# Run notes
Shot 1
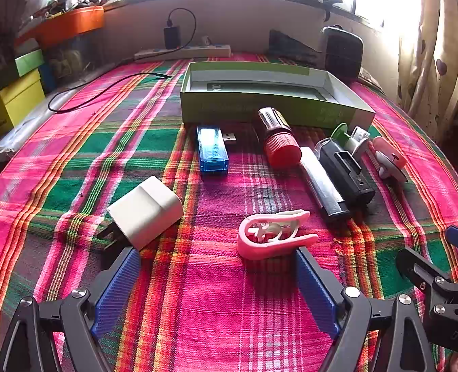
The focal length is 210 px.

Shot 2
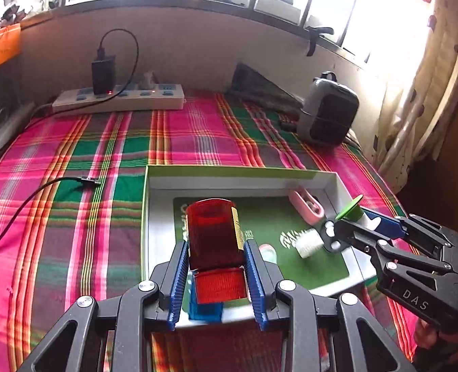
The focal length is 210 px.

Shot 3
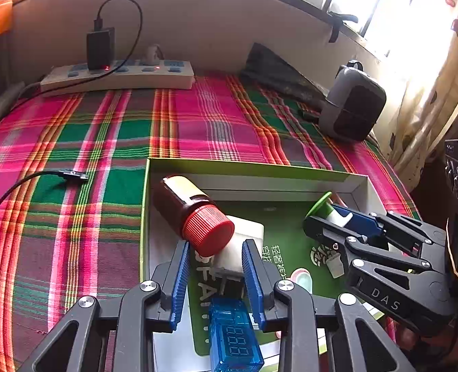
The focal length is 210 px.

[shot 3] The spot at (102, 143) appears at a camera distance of 186 mm.
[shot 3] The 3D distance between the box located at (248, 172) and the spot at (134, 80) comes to 233 mm.
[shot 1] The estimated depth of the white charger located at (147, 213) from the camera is 115 mm.
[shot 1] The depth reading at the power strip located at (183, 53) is 457 mm.
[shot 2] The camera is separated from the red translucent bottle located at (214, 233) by 108 mm.
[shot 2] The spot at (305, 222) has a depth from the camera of 238 mm.
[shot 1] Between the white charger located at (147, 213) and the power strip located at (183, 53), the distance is 504 mm.
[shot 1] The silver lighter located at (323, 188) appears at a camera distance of 148 mm.
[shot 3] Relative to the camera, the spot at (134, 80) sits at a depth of 261 mm.
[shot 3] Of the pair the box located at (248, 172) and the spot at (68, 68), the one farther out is the spot at (68, 68).
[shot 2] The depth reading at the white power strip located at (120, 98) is 309 mm.
